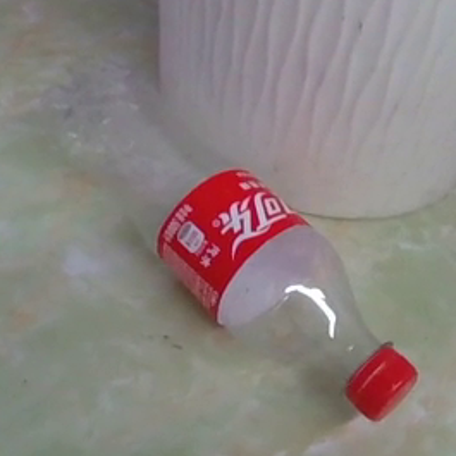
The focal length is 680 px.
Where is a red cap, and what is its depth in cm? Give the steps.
Location: (381, 384)
Endpoints: (356, 408), (406, 358)
Size in the image = sqrt((406 - 356)**2 + (408 - 358)**2) = 71 px
Physical size ~ 3.0 cm
Distance = focal length * physical size / size in the image = 680 * 3.0 / 71 = 28.7 cm
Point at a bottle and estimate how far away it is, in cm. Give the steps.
Location: (258, 267)
Endpoints: (190, 289), (272, 195)
Size in the image = sqrt((272 - 190)**2 + (289 - 195)**2) = 125 px
Physical size ~ 5.7 cm
Distance = focal length * physical size / size in the image = 680 * 5.7 / 125 = 31.0 cm
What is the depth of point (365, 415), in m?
0.285
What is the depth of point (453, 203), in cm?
44.1
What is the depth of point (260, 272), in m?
0.294
